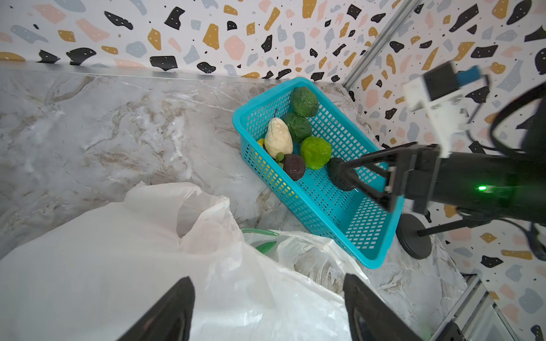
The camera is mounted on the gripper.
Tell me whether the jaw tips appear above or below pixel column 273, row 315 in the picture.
above
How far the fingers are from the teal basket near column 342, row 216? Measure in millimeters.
409 millimeters
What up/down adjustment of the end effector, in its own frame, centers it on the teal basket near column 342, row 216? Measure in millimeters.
192 millimeters down
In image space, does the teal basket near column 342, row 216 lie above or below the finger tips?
above
